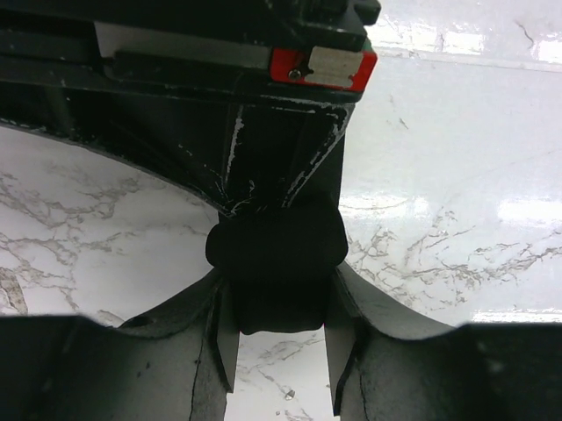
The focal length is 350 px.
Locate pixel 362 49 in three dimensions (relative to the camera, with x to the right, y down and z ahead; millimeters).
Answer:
(14, -30, 62)

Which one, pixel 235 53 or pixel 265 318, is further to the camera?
pixel 265 318

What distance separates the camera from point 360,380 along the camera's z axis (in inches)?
2.71

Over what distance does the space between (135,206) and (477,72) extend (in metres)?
0.159

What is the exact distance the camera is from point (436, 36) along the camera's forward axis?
0.141 metres

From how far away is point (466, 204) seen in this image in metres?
0.164

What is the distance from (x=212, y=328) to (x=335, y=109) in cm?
5.7

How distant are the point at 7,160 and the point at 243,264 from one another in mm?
114

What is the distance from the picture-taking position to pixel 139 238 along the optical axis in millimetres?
156

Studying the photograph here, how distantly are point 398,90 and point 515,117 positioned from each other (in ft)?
0.186

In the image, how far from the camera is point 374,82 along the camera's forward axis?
14.4 centimetres

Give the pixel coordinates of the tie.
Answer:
[277, 255]

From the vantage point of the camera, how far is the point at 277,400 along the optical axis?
189 millimetres

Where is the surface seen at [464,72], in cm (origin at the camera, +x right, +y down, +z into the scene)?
(7.6, -6.0, 14.6)

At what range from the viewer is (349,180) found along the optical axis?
156 mm

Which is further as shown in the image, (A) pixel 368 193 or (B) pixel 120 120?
(A) pixel 368 193

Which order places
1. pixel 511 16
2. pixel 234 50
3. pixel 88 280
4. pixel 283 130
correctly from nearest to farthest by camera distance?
pixel 234 50, pixel 283 130, pixel 511 16, pixel 88 280

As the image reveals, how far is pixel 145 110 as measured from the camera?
84 mm
